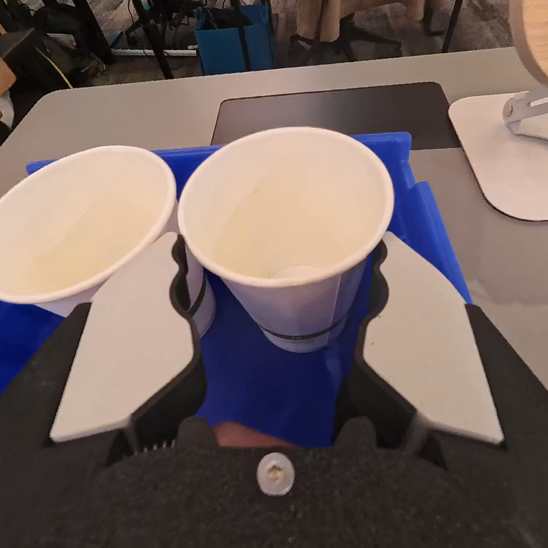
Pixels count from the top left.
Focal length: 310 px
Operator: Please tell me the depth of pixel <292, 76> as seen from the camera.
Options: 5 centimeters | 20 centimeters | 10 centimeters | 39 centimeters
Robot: 39 centimeters
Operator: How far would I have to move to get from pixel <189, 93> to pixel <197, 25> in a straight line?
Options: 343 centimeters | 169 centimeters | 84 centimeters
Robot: 169 centimeters
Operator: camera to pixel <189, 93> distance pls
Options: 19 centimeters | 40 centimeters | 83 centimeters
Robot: 40 centimeters
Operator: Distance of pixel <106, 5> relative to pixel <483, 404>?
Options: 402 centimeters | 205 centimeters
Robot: 402 centimeters
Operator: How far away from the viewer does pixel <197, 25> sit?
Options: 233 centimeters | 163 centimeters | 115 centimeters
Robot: 163 centimeters
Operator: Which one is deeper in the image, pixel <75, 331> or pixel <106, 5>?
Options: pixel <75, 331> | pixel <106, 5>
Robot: pixel <106, 5>
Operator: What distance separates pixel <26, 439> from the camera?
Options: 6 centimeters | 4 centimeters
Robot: 6 centimeters
